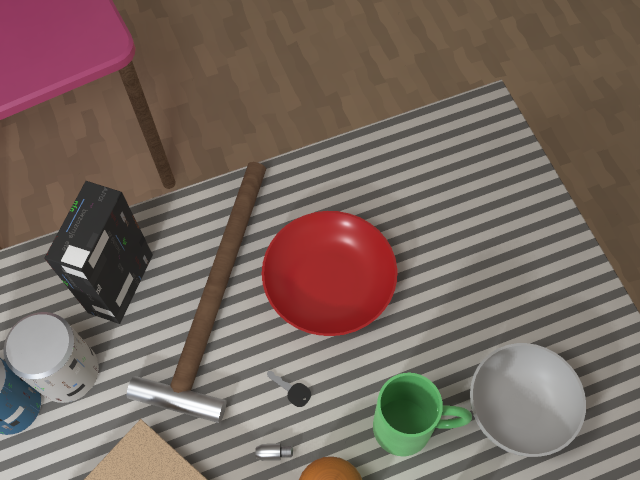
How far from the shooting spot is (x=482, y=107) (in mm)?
1107

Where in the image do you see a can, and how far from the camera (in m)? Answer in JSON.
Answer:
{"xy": [51, 357], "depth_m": 0.852}

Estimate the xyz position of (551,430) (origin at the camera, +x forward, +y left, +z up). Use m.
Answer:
(0.912, -0.259, -0.213)

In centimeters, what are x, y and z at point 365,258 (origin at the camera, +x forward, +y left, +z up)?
(100.7, -5.6, -2.3)

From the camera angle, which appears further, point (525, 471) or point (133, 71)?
point (133, 71)

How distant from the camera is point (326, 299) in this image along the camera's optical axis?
0.988m

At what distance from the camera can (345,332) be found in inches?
37.16

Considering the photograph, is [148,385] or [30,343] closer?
[30,343]

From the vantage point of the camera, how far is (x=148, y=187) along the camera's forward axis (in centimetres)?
177.1

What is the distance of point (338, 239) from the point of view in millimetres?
1018

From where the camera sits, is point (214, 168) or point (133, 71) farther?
point (214, 168)

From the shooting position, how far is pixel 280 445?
913 mm

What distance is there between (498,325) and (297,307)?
24.2cm

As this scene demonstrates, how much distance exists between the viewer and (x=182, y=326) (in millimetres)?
981

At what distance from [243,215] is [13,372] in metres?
0.324

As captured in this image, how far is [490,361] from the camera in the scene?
0.925 meters

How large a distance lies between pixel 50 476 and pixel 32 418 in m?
0.068

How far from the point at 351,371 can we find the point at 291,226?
0.630ft

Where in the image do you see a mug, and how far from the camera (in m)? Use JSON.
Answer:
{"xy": [412, 414], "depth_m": 0.928}
